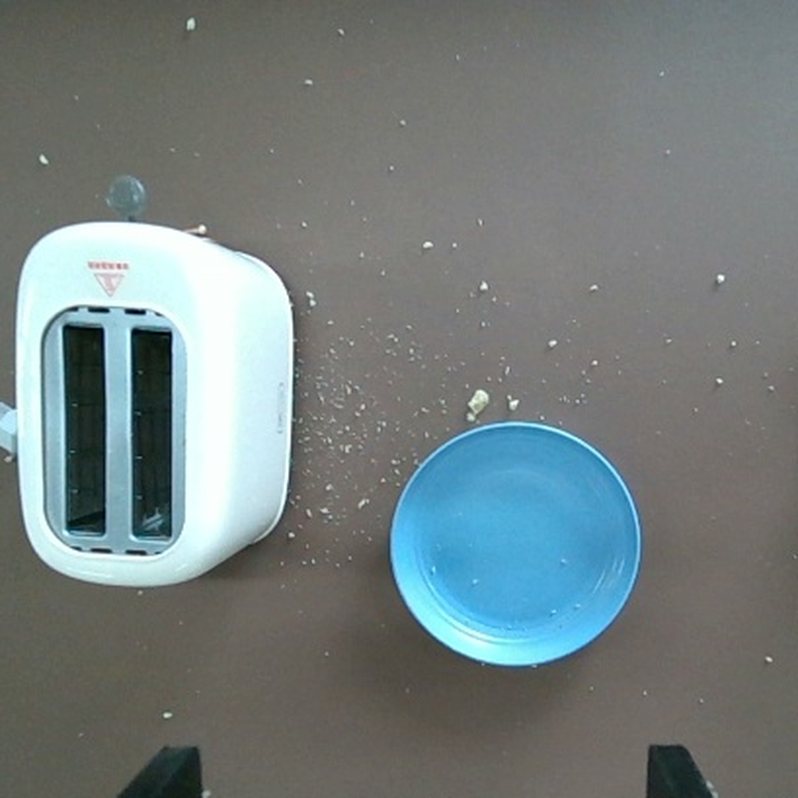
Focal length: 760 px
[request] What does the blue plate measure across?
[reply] 19.8 centimeters
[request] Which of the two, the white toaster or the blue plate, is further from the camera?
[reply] The blue plate
